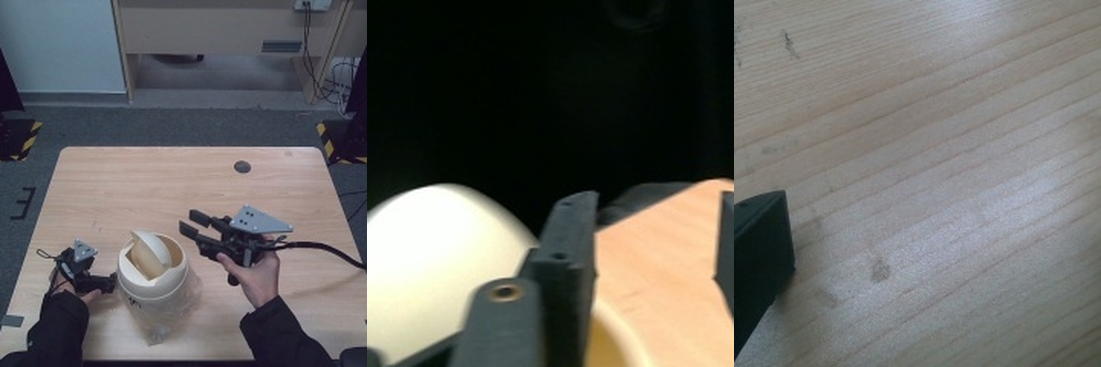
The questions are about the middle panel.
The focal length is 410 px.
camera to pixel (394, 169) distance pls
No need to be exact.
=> Roughly 134 cm from the viewpoint.
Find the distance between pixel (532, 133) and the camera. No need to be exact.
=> It's about 150 cm away.
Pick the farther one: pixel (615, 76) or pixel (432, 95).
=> Pixel (615, 76), it's more distant.
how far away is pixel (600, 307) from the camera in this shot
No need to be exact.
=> It's roughly 19 cm from the lens.
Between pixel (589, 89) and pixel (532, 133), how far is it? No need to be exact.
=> Close to 27 cm.
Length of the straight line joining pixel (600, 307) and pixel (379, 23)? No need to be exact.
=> Estimated: 124 cm.
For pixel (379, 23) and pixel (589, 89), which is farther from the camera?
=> Pixel (589, 89) is more distant.
